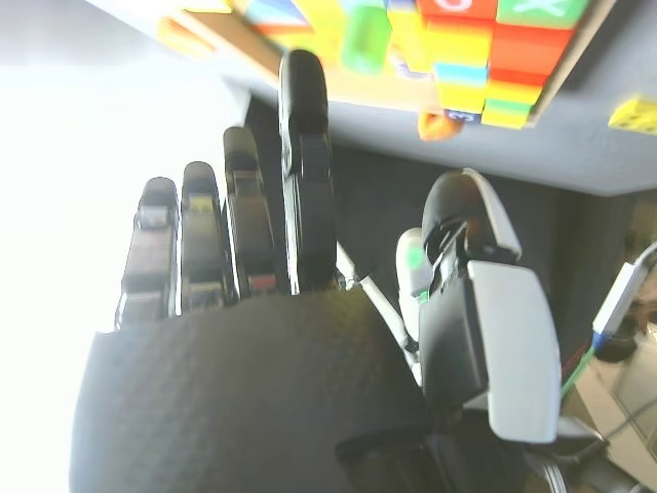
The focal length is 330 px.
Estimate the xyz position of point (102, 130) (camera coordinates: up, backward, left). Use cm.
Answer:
(15.5, -36.7, 26.7)

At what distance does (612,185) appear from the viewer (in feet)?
1.586

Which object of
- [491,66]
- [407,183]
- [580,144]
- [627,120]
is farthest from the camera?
[407,183]

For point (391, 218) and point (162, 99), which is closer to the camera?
point (162, 99)

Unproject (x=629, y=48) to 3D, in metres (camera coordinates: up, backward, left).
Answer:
(0.119, -0.166, -0.165)

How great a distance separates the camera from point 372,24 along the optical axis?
0.186 metres

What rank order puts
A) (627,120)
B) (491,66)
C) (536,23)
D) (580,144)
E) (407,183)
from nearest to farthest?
(536,23), (491,66), (627,120), (580,144), (407,183)

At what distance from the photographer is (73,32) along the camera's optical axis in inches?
12.50

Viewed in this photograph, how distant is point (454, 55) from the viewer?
15.6 centimetres

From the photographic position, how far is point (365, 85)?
28.6 centimetres

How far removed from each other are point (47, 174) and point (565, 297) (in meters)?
1.104

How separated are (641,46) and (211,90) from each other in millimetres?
454

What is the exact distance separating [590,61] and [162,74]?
0.436 m

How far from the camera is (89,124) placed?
1.171 ft

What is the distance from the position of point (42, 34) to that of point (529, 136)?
1.728 feet

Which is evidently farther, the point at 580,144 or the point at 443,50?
the point at 580,144

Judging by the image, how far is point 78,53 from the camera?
1.076 feet

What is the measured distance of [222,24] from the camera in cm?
23.7

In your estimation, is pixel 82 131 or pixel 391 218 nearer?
pixel 82 131

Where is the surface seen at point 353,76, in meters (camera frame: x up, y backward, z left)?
(0.167, -0.287, -0.020)

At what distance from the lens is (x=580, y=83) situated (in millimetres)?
218

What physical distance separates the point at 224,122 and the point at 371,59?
34.3cm

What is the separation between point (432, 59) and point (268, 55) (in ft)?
0.587
